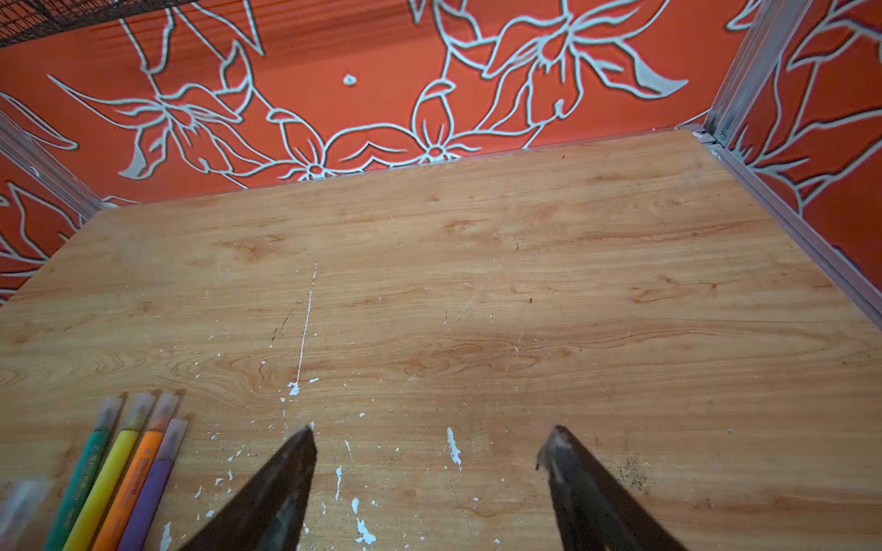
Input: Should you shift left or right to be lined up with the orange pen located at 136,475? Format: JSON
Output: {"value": "left"}
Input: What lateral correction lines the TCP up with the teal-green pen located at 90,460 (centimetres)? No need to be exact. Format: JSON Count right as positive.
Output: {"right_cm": -34}
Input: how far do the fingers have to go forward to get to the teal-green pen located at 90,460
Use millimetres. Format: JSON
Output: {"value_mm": 134}
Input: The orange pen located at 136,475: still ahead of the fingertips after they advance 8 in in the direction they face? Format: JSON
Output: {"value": false}
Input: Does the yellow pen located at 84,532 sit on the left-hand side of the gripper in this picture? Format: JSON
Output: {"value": true}
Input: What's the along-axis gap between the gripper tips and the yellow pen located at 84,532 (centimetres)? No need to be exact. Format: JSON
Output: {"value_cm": 8}
